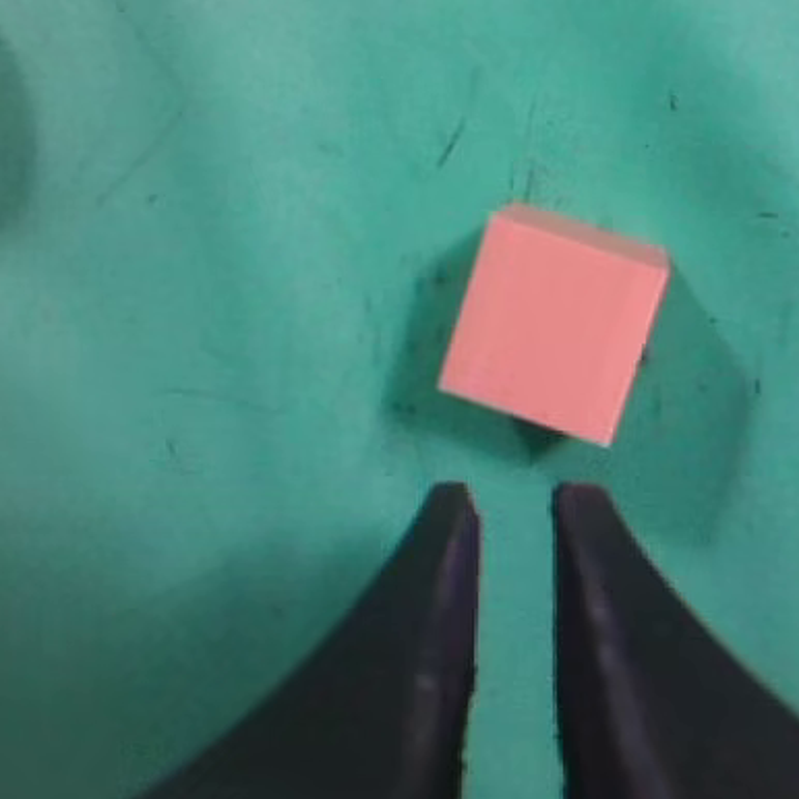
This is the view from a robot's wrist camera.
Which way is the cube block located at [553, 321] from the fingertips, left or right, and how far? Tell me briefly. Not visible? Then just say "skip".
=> Approximately 0.8cm right.
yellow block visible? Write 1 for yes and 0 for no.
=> 0
